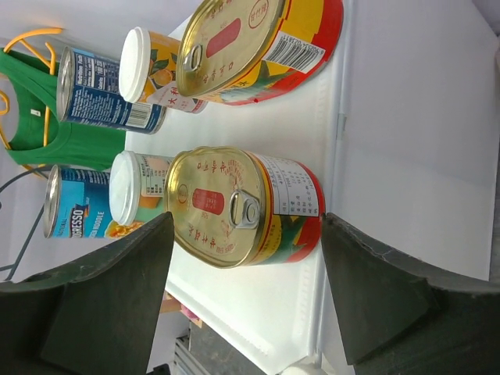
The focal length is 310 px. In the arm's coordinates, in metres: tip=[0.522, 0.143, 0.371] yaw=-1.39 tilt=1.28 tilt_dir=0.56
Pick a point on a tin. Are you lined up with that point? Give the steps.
Tin: at (247, 51)
Spot straight below the gripper: (249, 223)
Error right in the picture ≈ 0.001 m
Error up in the picture ≈ 0.094 m
Picture right, in the arm's axes = (cos(yaw), sin(yaw)) = (cos(-1.39), sin(-1.39)) = (0.180, -0.984)
Picture up, in the arm's axes = (-sin(yaw), cos(yaw)) = (0.984, 0.180)
Move = error right × picture right + error up × picture up = 0.001 × (0.180, -0.984) + 0.094 × (0.984, 0.180) = (0.093, 0.016) m
New position = tip + move = (0.522, 0.143) + (0.093, 0.016) = (0.615, 0.159) m
Length of the move = √(0.093² + 0.016²) = 0.094 m
Lined up (within 0.02 m)? 0.094 ≥ 0.02, so no
